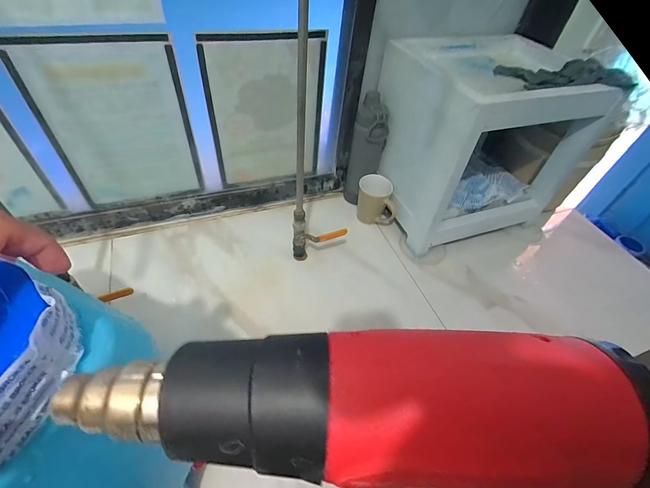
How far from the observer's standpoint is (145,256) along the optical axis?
0.69 m

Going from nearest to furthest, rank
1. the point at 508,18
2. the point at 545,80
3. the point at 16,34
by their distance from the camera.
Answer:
1. the point at 16,34
2. the point at 545,80
3. the point at 508,18

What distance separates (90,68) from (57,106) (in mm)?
85

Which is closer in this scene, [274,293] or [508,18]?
[274,293]

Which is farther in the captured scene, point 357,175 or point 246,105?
point 357,175

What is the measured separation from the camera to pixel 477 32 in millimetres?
737

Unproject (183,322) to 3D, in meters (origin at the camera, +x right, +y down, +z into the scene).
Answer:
(-0.265, 0.146, 0.607)

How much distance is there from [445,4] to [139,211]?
0.79m

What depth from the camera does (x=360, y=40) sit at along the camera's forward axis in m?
0.61

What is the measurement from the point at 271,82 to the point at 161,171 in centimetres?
29.0

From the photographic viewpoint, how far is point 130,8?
478mm

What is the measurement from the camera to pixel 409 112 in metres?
0.66

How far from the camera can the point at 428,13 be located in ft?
2.24

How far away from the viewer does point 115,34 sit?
0.49 metres

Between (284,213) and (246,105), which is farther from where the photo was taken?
(284,213)

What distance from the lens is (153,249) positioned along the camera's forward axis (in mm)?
706

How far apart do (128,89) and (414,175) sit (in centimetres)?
55.6

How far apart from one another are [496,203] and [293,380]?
778 millimetres

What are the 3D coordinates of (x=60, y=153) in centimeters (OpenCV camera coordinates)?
(-47.2, -16.1, 58.1)

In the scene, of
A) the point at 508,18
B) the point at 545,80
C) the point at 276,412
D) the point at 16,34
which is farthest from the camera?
the point at 508,18

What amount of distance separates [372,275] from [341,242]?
117 millimetres

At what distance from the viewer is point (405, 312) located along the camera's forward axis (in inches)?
25.46

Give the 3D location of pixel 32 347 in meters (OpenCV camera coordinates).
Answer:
(-0.140, 0.050, 0.156)
